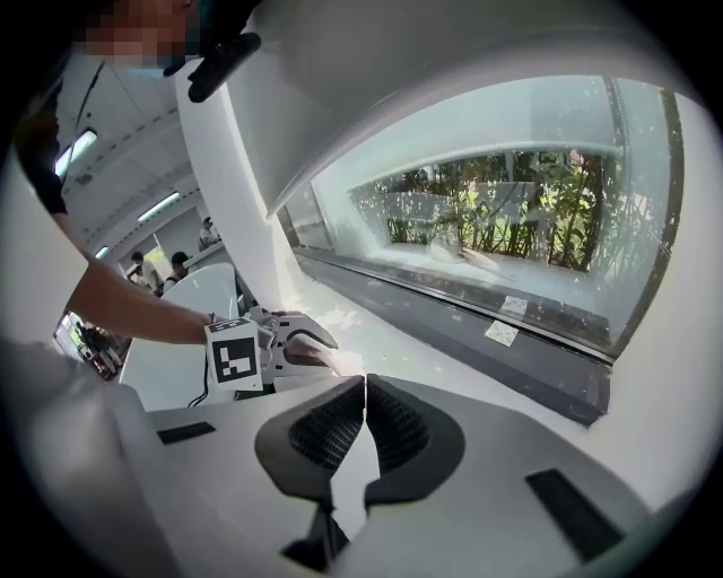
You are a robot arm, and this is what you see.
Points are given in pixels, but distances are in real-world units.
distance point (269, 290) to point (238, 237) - 25.3 centimeters.
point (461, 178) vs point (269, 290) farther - Point (269, 290).
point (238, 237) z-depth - 56.2 centimeters.
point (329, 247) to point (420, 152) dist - 69.9 centimeters.
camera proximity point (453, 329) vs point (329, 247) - Point (453, 329).
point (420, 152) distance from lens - 34.8 centimeters.
